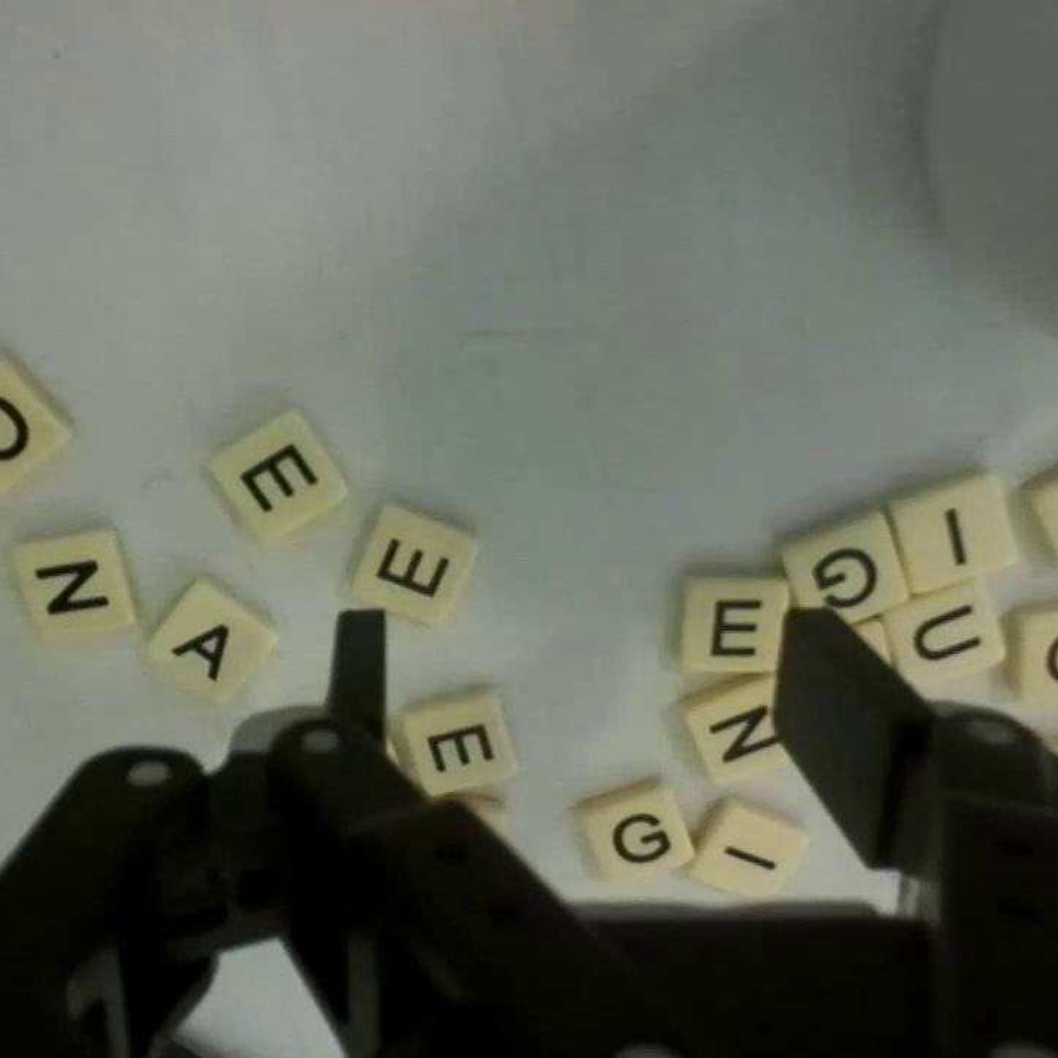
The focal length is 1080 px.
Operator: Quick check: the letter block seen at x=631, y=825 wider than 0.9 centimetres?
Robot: Yes.
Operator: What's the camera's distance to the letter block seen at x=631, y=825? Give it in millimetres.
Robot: 212 millimetres.
